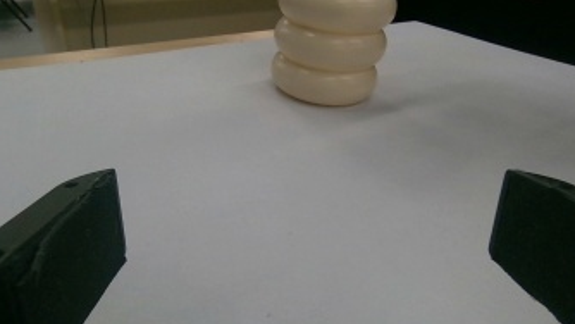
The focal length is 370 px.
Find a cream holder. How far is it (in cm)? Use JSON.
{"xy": [329, 31], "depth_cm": 30.4}
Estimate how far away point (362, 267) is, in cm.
18.5
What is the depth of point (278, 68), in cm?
34.8
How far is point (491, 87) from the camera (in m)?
0.419
